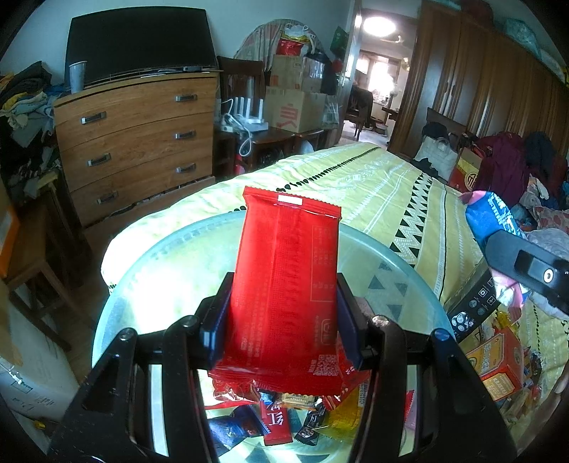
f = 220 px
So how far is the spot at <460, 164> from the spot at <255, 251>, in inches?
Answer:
I'd say 73.9 inches.
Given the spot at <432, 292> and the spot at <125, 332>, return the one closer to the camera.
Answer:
It's the spot at <125, 332>.
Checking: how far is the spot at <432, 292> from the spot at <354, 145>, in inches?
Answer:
The distance is about 40.1 inches.
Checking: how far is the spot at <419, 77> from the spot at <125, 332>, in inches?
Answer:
About 91.0 inches.
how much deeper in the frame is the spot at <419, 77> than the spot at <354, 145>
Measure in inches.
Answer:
Approximately 11.1 inches.
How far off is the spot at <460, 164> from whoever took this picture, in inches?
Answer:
48.3 inches from the camera.
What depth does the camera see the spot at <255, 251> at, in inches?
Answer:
Approximately 4.1 inches.
